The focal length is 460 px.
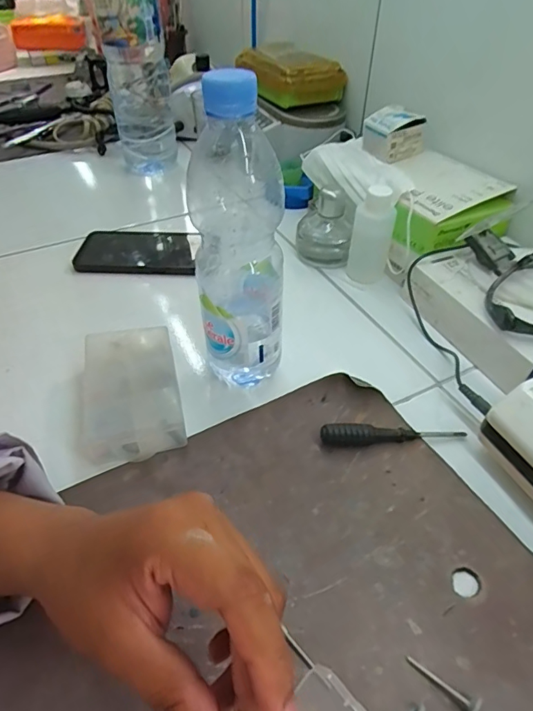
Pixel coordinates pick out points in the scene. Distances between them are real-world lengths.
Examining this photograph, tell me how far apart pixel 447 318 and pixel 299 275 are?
0.633ft

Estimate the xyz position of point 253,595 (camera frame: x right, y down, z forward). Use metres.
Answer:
(-0.005, 0.086, 0.165)

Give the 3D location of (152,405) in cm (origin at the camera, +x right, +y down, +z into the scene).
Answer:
(-8.8, 3.9, 35.8)

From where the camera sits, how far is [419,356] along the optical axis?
455 mm

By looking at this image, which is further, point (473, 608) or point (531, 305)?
point (531, 305)

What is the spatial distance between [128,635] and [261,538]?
14.6cm

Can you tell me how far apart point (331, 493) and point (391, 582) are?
7.0 centimetres

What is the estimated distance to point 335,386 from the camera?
405 mm

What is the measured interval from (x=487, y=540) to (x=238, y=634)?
0.741ft

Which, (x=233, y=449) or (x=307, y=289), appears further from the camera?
(x=307, y=289)

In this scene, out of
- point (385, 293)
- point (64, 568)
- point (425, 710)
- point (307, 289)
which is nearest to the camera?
point (64, 568)

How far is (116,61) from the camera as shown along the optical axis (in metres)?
0.632

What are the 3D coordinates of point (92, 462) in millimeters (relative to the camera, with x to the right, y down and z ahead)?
(-134, 83, 357)

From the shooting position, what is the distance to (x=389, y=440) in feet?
1.206

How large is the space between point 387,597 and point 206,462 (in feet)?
0.511

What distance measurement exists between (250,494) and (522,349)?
0.255 metres

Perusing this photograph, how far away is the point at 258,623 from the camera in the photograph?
0.161m

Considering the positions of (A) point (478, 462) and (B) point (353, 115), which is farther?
(B) point (353, 115)

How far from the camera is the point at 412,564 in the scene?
0.304 m

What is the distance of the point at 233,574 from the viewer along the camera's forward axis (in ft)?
0.560

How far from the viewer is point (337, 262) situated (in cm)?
55.6

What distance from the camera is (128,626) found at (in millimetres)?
182

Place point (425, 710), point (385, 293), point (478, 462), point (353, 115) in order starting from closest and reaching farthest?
point (425, 710), point (478, 462), point (385, 293), point (353, 115)
